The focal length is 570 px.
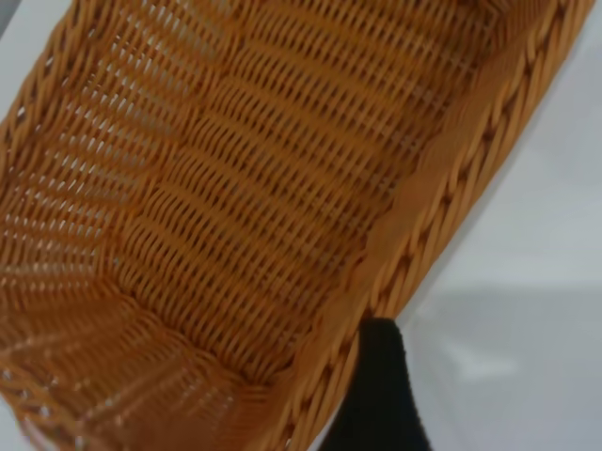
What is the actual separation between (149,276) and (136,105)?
0.091 metres

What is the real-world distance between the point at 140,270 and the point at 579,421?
0.227 m

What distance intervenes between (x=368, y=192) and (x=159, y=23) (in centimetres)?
13.3

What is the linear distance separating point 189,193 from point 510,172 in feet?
0.538

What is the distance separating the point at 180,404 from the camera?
263mm

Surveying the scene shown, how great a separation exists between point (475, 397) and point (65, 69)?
0.238m

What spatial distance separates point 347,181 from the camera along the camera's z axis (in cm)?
29.2

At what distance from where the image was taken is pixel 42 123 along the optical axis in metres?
0.266

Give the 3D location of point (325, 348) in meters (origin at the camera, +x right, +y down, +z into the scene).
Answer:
(0.007, 0.041, 0.205)

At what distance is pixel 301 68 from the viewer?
302 millimetres

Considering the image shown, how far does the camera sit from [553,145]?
265 mm

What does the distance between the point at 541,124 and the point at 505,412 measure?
5.20 inches

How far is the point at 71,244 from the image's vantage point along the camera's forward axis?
304 millimetres

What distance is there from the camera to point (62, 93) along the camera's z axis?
268 millimetres

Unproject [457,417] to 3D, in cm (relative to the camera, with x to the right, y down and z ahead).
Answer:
(6.8, 8.5, 26.4)

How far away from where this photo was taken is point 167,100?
1.009ft

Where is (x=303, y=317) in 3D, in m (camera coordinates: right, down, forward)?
(-0.002, 0.043, 0.291)

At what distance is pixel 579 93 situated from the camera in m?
0.263
